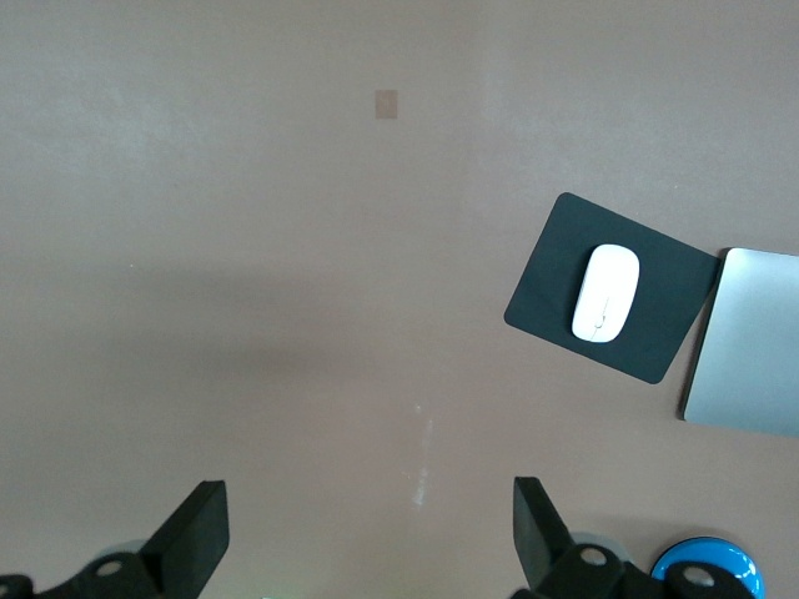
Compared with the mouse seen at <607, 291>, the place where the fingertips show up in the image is lower.
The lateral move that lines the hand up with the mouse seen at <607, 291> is 23.4 centimeters right.
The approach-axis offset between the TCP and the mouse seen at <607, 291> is 37.2 centimeters.
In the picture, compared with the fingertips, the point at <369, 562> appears lower.
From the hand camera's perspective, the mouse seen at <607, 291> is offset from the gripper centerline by 4.5 centimeters up.
